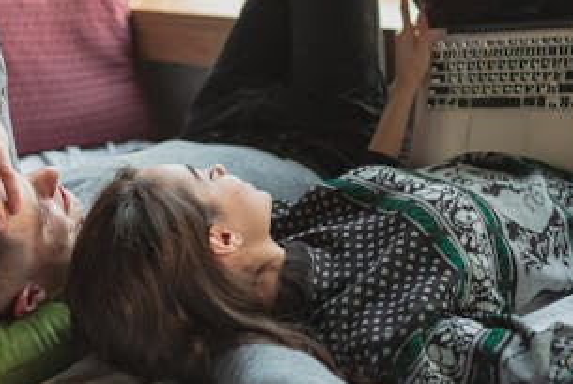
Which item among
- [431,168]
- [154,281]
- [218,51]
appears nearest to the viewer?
[154,281]

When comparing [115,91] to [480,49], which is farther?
[115,91]

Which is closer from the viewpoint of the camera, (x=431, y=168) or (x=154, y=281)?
(x=154, y=281)

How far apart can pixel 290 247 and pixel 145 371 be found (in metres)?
0.25

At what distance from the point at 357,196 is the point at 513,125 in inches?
14.9

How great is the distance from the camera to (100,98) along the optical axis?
2692mm

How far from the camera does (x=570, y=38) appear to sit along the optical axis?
6.79 feet

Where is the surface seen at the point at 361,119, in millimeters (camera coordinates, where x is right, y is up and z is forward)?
(126, 121, 2285)

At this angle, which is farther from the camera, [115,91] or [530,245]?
[115,91]

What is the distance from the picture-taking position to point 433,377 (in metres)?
1.55

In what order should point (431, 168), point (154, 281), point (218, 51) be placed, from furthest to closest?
1. point (218, 51)
2. point (431, 168)
3. point (154, 281)

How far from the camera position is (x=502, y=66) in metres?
2.12

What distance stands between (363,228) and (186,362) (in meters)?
0.31

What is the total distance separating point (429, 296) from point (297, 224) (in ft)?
0.97

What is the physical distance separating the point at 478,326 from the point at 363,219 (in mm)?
256

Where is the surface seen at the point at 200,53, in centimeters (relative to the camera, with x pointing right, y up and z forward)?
(-17, 28, 272)

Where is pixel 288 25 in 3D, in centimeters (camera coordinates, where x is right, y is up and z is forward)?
(0, 29, 241)

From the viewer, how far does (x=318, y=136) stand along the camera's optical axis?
2268 millimetres

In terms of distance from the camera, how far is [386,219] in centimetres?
176

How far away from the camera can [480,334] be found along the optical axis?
61.8 inches

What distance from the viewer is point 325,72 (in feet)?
7.45

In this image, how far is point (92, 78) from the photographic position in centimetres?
269

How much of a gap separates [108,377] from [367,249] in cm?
35
